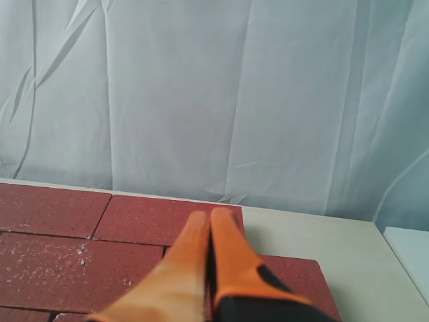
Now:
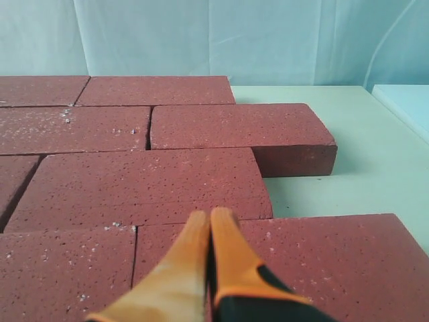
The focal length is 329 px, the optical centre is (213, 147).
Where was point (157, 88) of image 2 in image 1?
[173, 218]
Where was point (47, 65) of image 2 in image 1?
[73, 167]
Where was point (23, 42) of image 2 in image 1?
[54, 145]
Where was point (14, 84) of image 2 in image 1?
[39, 200]
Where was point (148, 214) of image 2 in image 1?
out of view
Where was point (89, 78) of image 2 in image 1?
[110, 197]
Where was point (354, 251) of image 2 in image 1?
out of view
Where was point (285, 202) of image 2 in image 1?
out of view
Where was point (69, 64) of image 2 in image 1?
[93, 168]
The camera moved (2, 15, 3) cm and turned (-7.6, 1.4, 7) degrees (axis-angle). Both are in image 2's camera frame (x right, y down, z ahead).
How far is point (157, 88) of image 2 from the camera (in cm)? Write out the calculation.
In image 1: (173, 218)
Lens distortion: small
Corrected for the turn = (173, 218) rotated by (7.6, -1.4, -7) degrees = (172, 178)
Disparity in y = 178 - 88 = 90 px
Pixels from centre = 178 - 147 = 31 px
Depth = (focal length × move down - pixels from centre × move ahead) / disparity = (329 × 15 - 31 × 3) / 90 = (4935 - 93) / 90 = 4842 / 90 = 53.8 cm
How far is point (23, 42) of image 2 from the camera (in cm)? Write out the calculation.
In image 1: (54, 145)
Lens distortion: small
Corrected for the turn = (54, 145) rotated by (7.6, -1.4, -7) degrees = (41, 121)
Disparity in y = 121 - 42 = 79 px
Pixels from centre = 121 - 147 = -26 px
Depth = (focal length × move down - pixels from centre × move ahead) / disparity = (329 × 15 - (-26) × 3) / 79 = (4935 - (-78)) / 79 = 5013 / 79 = 63.5 cm
